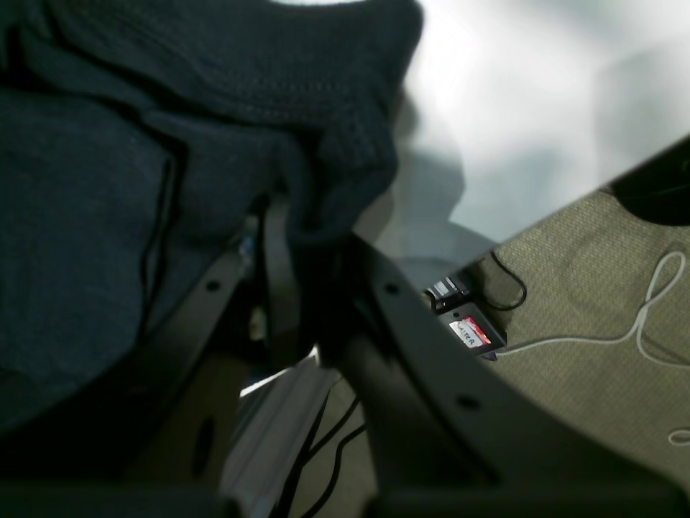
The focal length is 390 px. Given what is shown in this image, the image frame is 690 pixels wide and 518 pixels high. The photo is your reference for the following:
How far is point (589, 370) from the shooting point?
92.8cm

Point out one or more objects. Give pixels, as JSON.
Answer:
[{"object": "cloth", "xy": [54, 165]}, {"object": "white cable", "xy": [641, 314]}]

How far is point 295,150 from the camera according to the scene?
0.11m

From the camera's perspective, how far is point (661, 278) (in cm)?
80.2

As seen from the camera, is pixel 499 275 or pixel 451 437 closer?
pixel 451 437

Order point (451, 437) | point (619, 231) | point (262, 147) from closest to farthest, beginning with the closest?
point (451, 437)
point (262, 147)
point (619, 231)

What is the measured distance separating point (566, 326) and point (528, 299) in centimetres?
9.7

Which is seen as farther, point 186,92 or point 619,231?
point 619,231

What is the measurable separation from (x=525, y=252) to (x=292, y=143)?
0.83 meters

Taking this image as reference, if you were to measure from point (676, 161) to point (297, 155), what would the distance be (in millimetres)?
820

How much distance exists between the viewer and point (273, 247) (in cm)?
9.6

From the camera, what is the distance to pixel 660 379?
0.89 meters

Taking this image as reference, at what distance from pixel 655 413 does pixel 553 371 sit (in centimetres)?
21.5

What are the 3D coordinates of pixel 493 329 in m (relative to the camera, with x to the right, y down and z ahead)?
(0.311, 0.151, 0.880)

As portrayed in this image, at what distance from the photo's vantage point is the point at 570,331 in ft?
2.94

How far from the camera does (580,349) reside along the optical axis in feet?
2.98

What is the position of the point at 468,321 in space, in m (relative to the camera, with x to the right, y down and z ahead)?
(0.264, 0.135, 0.890)

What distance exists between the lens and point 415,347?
0.07 meters
